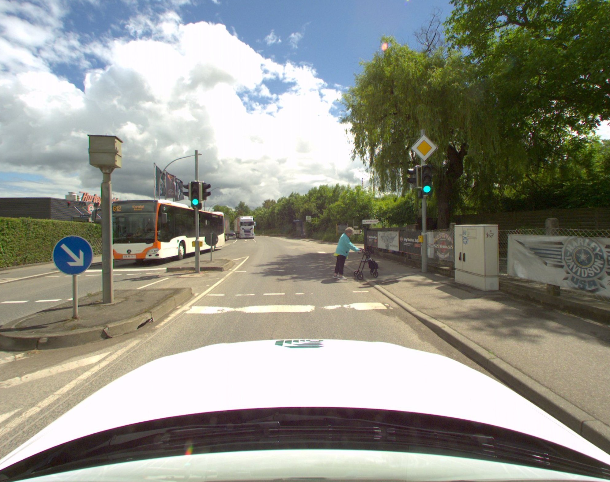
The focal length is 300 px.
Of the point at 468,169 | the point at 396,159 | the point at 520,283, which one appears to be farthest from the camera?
the point at 468,169

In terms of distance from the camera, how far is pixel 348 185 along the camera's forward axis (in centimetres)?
3555

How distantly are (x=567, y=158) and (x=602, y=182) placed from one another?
16.5ft

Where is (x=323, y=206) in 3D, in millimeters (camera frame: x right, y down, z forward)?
(2893, -5444, 47224)

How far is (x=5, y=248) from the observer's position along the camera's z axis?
37.4 ft

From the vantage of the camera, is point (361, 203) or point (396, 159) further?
point (361, 203)

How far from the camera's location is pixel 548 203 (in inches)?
688

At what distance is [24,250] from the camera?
12275mm

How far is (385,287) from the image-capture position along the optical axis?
7.23 metres

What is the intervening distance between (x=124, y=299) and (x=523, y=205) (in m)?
21.7

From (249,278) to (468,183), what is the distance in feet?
56.7

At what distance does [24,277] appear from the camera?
9.85m

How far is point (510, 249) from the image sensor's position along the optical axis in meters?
6.04

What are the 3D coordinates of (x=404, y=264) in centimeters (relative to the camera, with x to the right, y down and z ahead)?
(364, 83, 1117)

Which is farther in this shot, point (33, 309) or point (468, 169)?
point (468, 169)

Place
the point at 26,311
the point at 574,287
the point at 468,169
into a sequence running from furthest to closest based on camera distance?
the point at 468,169 > the point at 26,311 > the point at 574,287

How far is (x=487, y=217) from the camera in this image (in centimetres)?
1869

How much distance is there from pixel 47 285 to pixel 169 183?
25347mm

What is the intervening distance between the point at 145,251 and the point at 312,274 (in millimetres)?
7849

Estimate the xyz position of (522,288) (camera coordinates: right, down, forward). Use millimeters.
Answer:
(4056, 863, 5754)

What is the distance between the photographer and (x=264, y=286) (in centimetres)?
781

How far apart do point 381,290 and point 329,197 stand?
35612 mm

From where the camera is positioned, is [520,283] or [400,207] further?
[400,207]
